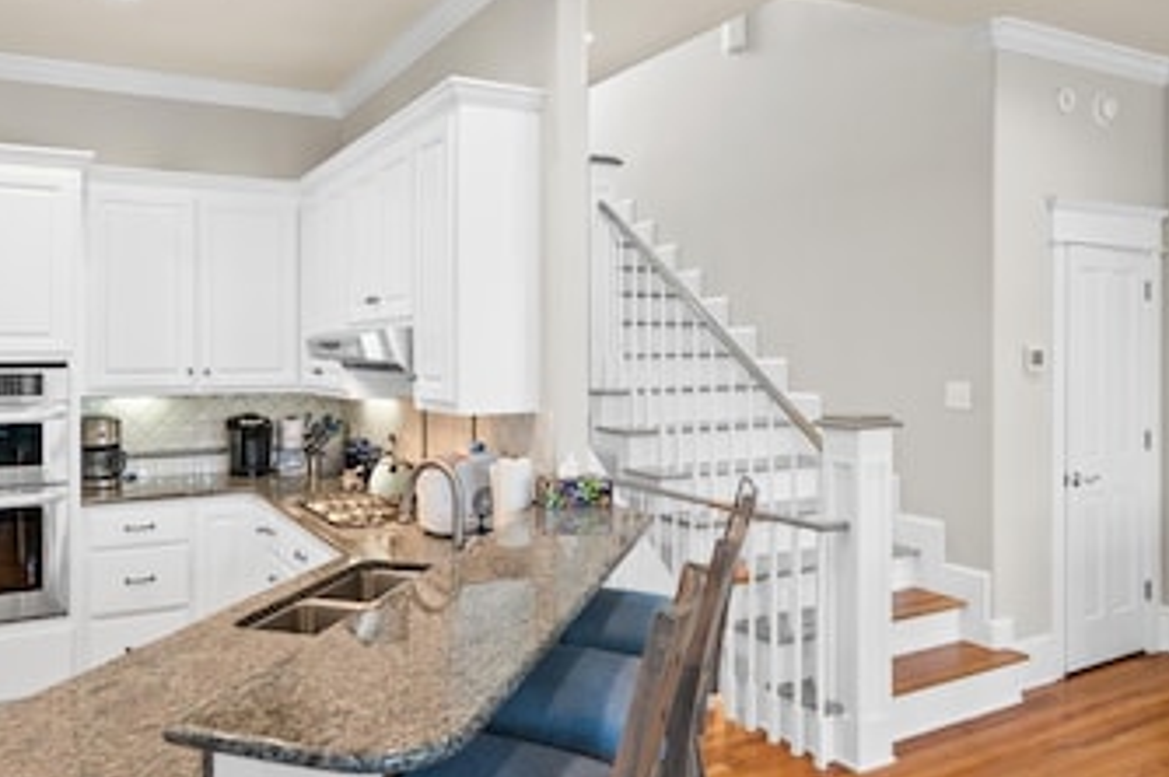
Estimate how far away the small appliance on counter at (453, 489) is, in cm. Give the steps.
Opposite edges: (475, 440), (475, 533)
Physical size: about 32.8 cm
Apparent size = 533 - 440 = 93 px
Focal length: about 960 px
Distance from the camera = focal length * physical size / apparent size = 960 * 32.8 / 93 = 338.6 cm
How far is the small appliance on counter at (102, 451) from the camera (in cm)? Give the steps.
Opposite edges: (102, 413), (103, 490)
Physical size: about 39.3 cm
Apparent size = sqrt((103 - 102)^2 + (490 - 413)^2) = 77 px
Distance from the camera = focal length * physical size / apparent size = 960 * 39.3 / 77 = 490.0 cm
